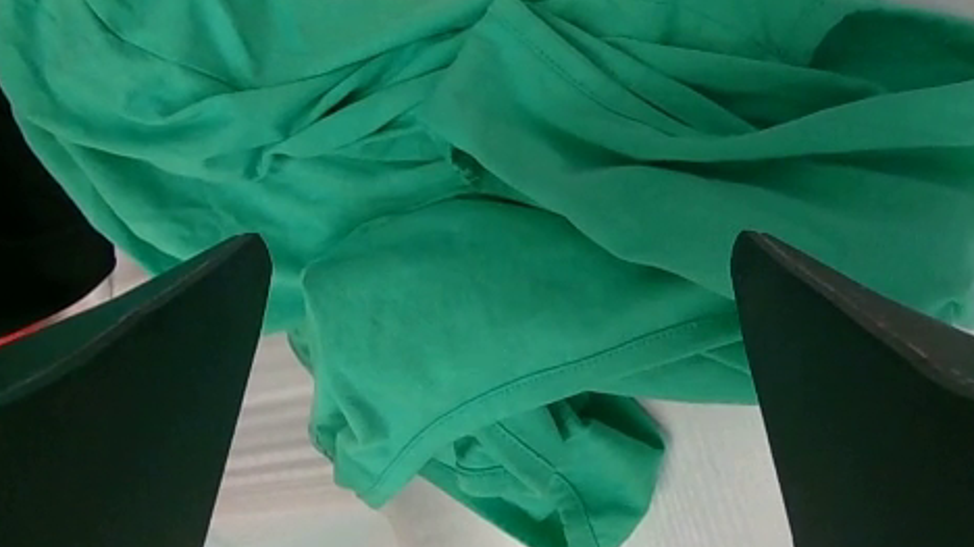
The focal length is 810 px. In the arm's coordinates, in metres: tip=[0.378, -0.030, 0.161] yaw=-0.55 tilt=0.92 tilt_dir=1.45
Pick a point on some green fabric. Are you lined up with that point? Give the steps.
Green fabric: at (498, 186)
Spot straight below the gripper: (662, 200)
Offset right in the image ≈ -0.062 m
Offset up in the image ≈ 0.000 m
Image right, in the arm's axes = (cos(yaw), sin(yaw)) = (cos(-0.55), sin(-0.55)) = (0.853, -0.523)
Image up, in the arm's axes = (-sin(yaw), cos(yaw)) = (0.523, 0.853)
Move = offset right * image right + offset up * image up = -0.062 * (0.853, -0.523) + 0.000 * (0.523, 0.853) = (-0.053, 0.032) m
Target = tip + move = (0.378, -0.030) + (-0.053, 0.032) = (0.325, 0.002) m
Length of the move = sqrt((-0.053)^2 + 0.032^2) = 0.062 m
Lined up (within 0.02 m)? 0.062 >= 0.02, so no
